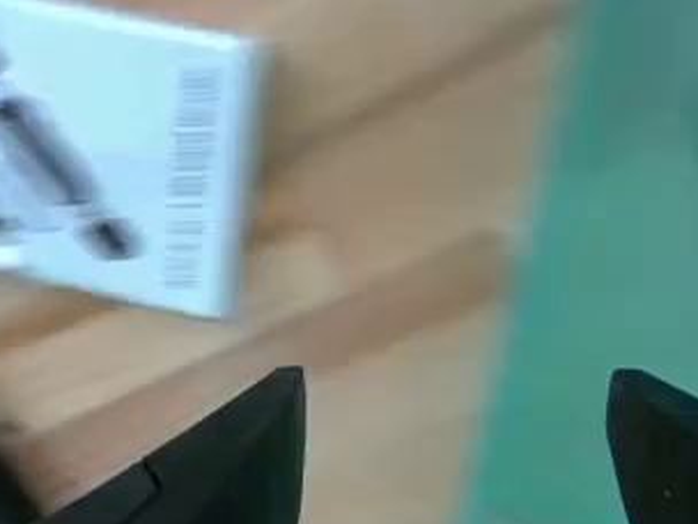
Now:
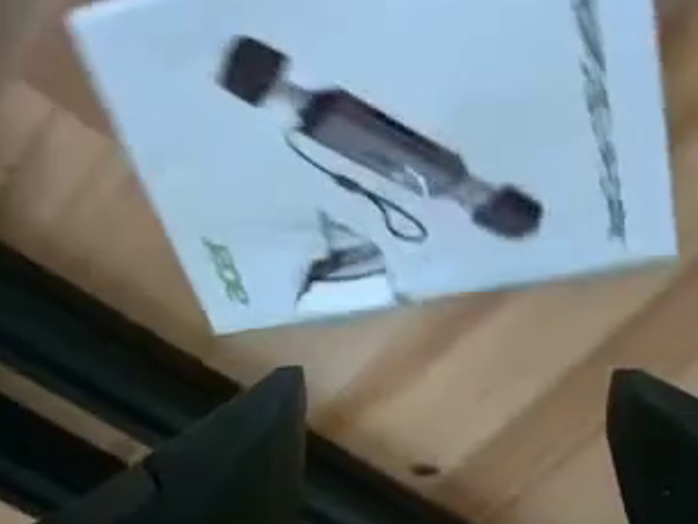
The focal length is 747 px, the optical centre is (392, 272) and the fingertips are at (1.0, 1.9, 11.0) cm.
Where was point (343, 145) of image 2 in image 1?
[2, 144]
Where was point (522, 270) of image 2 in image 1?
[110, 285]
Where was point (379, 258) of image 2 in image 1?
[15, 234]
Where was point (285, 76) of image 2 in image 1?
out of view
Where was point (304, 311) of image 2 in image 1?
out of view
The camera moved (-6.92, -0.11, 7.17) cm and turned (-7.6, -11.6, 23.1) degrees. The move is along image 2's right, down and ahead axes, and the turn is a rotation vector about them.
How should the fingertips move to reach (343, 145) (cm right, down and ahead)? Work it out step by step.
Same point in image 1: (2, 144)
Lens distortion: small
Corrected for the turn = (2, 144) rotated by (7.6, 11.6, -23.1) degrees = (134, 183)
Disparity in x = 134 - 343 = -209 px
Pixels from centre = 134 - 392 = -258 px
Depth = (focal length × move right - pixels from centre × move ahead) / disparity = (747 × (-6.92) - (-258) × 7.17) / (-209) = (-5169.24 - (-1849.86)) / (-209) = -3319.38 / (-209) = 15.9 cm
Right of the camera = (x - centre x) × depth / focal length = (343 - 392) × 15.9 / 747 = -1.0 cm
Down from the camera = (y - centre y) × depth / focal length = (145 - 272) × 15.9 / 747 = -2.7 cm
Offset = (right, down, depth) - fingertips = (-1.0, -2.7, 15.9) - (1.0, 1.9, 11.0) = (-2.0, -4.6, 4.9) cm
Is that point where the fingertips would close? no
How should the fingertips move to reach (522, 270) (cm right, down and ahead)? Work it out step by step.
Same point in image 1: (110, 285)
Lens distortion: small
Corrected for the turn = (110, 285) rotated by (7.6, 11.6, -23.1) degrees = (276, 265)
Disparity in x = 276 - 522 = -246 px
Pixels from centre = 276 - 392 = -116 px
Depth = (focal length × move right - pixels from centre × move ahead) / disparity = (747 × (-6.92) - (-116) × 7.17) / (-246) = (-5169.24 - (-831.72)) / (-246) = -4337.52 / (-246) = 17.6 cm
Right of the camera = (x - centre x) × depth / focal length = (522 - 392) × 17.6 / 747 = 3.1 cm
Down from the camera = (y - centre y) × depth / focal length = (270 - 272) × 17.6 / 747 = 0.0 cm
Offset = (right, down, depth) - fingertips = (3.1, 0.0, 17.6) - (1.0, 1.9, 11.0) = (2.1, -1.9, 6.6) cm
Is that point where the fingertips would close? no
